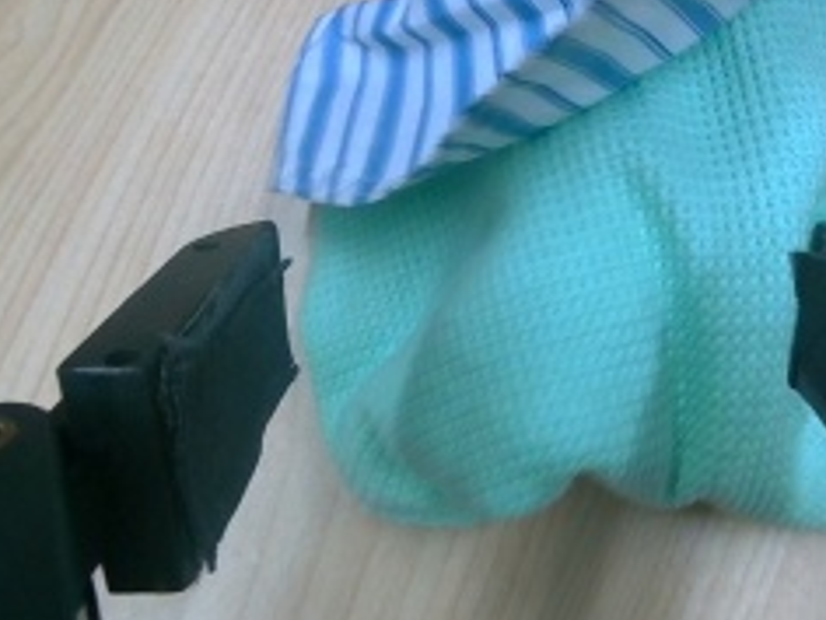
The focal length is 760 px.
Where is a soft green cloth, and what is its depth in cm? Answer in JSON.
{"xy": [551, 320], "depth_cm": 13.2}
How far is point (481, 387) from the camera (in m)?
0.136
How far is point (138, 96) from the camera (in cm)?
19.1
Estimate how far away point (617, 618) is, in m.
0.149
